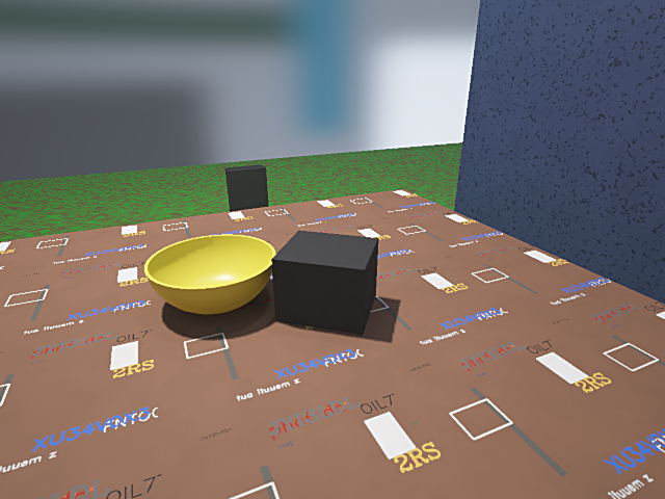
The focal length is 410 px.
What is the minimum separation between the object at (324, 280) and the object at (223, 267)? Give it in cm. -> 1.3 cm
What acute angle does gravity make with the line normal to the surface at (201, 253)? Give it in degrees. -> 67 degrees
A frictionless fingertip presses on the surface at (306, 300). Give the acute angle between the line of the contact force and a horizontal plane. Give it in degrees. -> 0 degrees
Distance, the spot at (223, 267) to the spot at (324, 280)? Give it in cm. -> 17.4 cm
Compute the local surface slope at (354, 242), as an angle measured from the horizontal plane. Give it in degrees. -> 0 degrees
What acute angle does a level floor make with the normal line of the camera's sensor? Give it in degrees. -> 24 degrees
